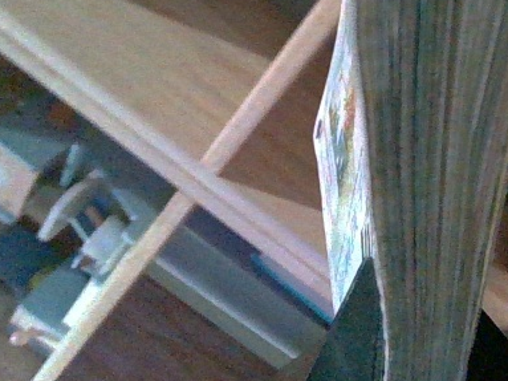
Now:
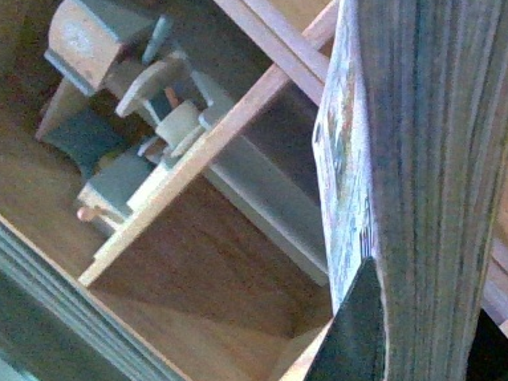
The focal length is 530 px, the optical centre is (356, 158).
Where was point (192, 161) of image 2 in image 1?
[117, 283]
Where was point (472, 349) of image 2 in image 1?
on the gripper
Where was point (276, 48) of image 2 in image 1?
[179, 176]
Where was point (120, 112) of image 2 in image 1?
[42, 236]
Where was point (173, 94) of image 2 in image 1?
[96, 212]
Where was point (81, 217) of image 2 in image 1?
[15, 341]
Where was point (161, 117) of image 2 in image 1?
[88, 234]
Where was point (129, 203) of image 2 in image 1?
[65, 321]
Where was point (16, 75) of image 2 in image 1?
out of view
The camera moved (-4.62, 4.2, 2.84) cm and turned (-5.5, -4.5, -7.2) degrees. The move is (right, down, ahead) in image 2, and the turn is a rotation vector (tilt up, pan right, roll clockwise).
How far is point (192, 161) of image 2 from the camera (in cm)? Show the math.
Same point in image 1: (117, 283)
Lens distortion: small
With the camera's turn undone = (117, 283) rotated by (5.5, 4.5, 7.2) degrees = (159, 201)
Shift in y = 201 − 161 = 40 px
Pixels from centre = 201 − 158 = 43 px
Depth = (focal length × move down − pixels from centre × move ahead) ÷ shift = (530 × 4.2 − 43 × 2.84) ÷ 40 = (2226 − 122.12) ÷ 40 = 2103.88 ÷ 40 = 52.6 cm
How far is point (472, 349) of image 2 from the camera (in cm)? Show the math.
Same point in image 1: it moves with the camera, so can't triangulate
Depth by eye ≈ 7.2 cm
